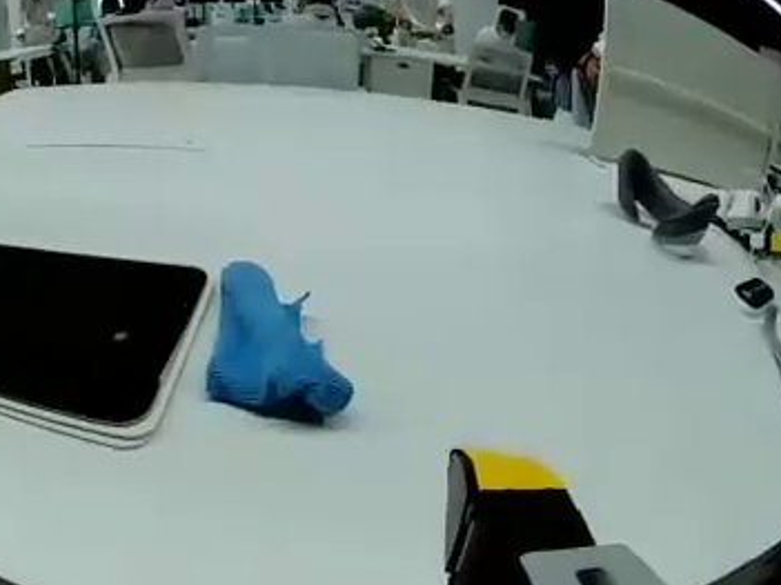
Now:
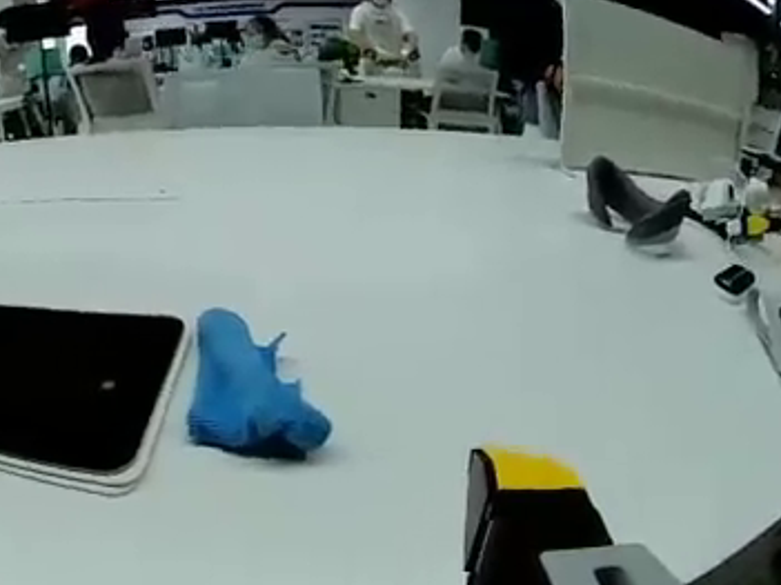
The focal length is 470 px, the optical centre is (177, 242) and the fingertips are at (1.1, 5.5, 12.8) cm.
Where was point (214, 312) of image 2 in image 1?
[240, 265]
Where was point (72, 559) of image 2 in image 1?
[79, 513]
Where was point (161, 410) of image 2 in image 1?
[179, 362]
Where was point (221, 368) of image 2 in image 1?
[243, 322]
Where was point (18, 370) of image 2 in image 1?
[34, 314]
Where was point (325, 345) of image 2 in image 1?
[349, 308]
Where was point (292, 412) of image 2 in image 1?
[314, 374]
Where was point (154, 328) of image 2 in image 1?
[176, 277]
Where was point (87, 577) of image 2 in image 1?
[94, 533]
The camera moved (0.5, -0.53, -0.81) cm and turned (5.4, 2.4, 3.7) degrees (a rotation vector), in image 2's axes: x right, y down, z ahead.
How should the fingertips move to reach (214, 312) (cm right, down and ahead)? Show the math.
In image 1: (240, 265)
Lens distortion: small
With the camera's turn undone = (240, 265) rotated by (-5.4, -2.4, -3.7) degrees = (223, 306)
Disparity in x = 223 - 214 = 9 px, too small to triangulate
Depth ≈ 30.6 cm
Right of the camera = (x - centre x) × depth / focal length = (214 - 177) × 30.6 / 470 = 2.4 cm
Down from the camera = (y - centre y) × depth / focal length = (312 - 242) × 30.6 / 470 = 4.6 cm
From the fingertips = (right, down, depth) - fingertips = (2.4, 4.6, 30.6) - (1.1, 5.5, 12.8) = (1.3, -0.9, 17.8) cm
Would closing now pinch that exact spot? no
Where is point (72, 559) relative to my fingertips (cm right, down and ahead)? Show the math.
In image 1: (79, 513)
Lens distortion: too large to triangulate
Depth ≈ 17.3 cm
Right of the camera ≈ -4.7 cm
Down from the camera ≈ 14.3 cm
From the fingertips = (right, down, depth) - fingertips = (-4.7, 14.3, 17.3) - (1.1, 5.5, 12.8) = (-5.8, 8.8, 4.5) cm
Would closing now pinch that exact spot? no
